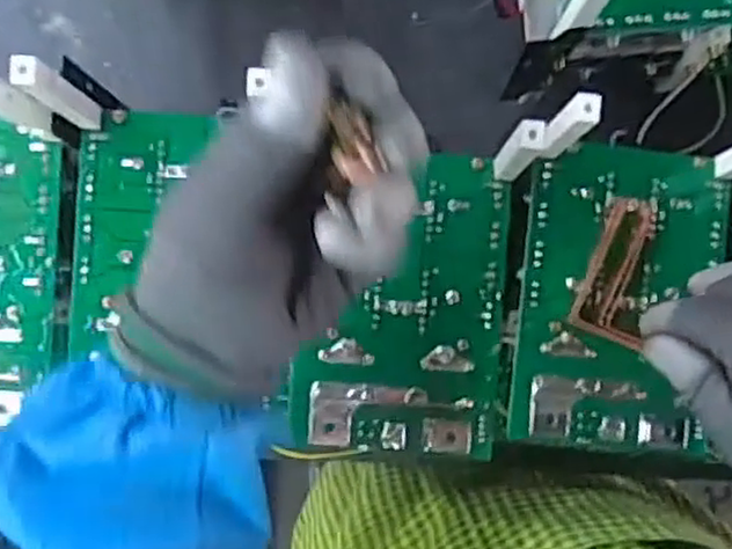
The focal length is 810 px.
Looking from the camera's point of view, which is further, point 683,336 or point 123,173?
point 123,173

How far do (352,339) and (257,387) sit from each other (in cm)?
12.8

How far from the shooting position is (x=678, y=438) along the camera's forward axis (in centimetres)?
43.6

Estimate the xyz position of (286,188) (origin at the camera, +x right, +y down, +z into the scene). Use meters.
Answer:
(-0.027, -0.030, 0.290)

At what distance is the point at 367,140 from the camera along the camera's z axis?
0.292 meters

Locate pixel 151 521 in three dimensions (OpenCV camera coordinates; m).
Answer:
(-0.077, 0.089, 0.293)

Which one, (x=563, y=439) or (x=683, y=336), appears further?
(x=563, y=439)

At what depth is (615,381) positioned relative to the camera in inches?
17.16

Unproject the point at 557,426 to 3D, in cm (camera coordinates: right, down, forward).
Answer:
(10.6, 8.4, 43.5)

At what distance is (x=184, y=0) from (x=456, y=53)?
0.646ft

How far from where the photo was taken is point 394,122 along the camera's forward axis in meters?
0.287

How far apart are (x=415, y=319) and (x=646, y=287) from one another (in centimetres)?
12.9

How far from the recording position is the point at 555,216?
442 mm

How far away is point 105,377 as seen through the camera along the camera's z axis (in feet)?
1.008

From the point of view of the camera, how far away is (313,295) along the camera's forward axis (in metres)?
0.318

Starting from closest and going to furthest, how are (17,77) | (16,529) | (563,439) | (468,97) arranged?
1. (16,529)
2. (17,77)
3. (563,439)
4. (468,97)

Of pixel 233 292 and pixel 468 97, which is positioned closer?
pixel 233 292

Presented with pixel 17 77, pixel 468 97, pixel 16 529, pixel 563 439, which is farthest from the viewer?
pixel 468 97

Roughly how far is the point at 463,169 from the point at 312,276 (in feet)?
0.523

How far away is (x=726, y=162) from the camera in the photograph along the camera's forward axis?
1.428 ft

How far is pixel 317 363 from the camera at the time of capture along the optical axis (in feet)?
1.444

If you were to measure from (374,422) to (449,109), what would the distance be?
9.35 inches

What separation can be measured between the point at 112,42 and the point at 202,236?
35.2cm
